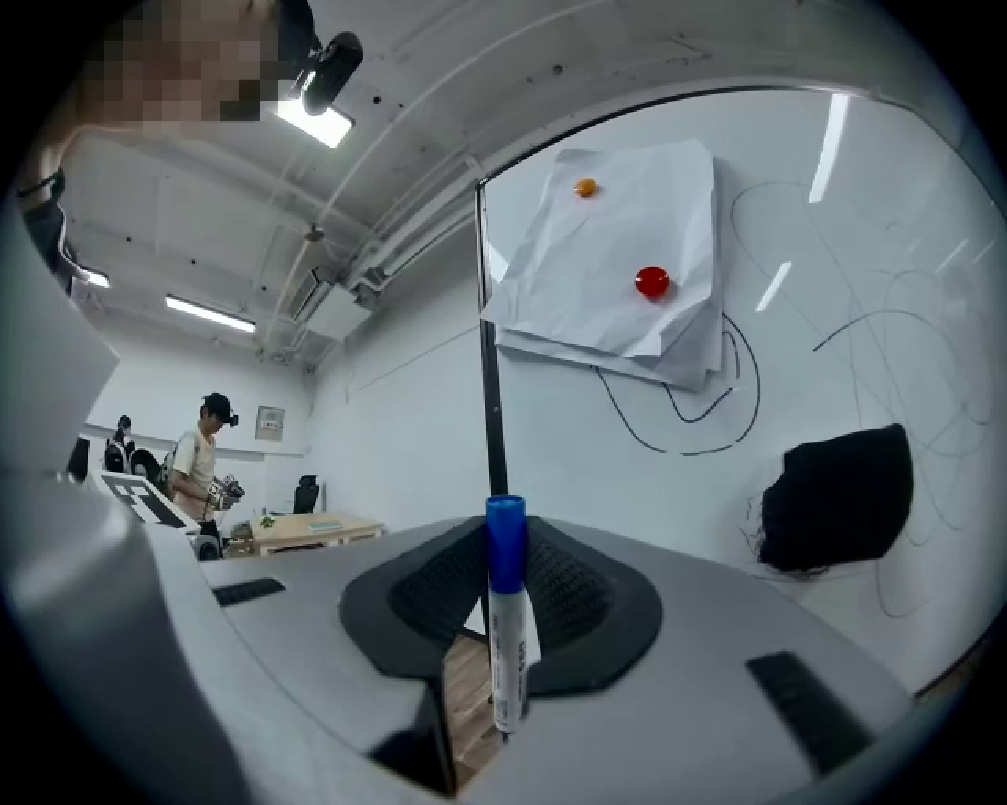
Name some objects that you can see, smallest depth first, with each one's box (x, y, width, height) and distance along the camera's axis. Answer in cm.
1. red round magnet: [636, 266, 36, 33], 17.3 cm
2. white paper sheet: [483, 142, 231, 220], 21.6 cm
3. black office chair: [293, 475, 26, 39], 255.8 cm

